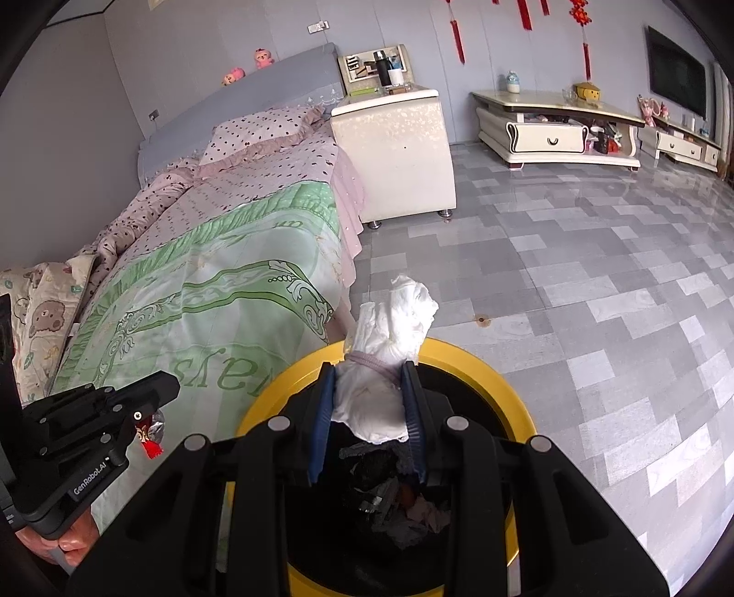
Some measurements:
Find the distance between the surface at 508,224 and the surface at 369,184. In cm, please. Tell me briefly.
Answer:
About 64.7 cm apart.
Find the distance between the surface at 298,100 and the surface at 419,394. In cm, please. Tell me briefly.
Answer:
About 197.6 cm apart.
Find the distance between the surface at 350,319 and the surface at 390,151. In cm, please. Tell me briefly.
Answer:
About 75.4 cm apart.
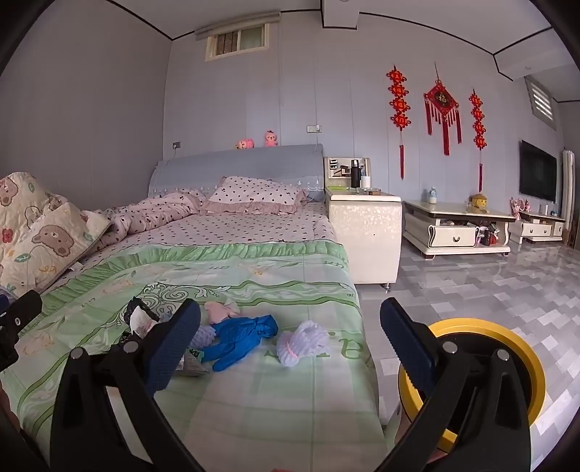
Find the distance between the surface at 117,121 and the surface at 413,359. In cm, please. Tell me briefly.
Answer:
About 269.8 cm apart.
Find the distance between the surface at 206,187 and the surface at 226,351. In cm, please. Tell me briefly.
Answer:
About 203.0 cm apart.
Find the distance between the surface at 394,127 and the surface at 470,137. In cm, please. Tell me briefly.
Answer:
About 114.2 cm apart.
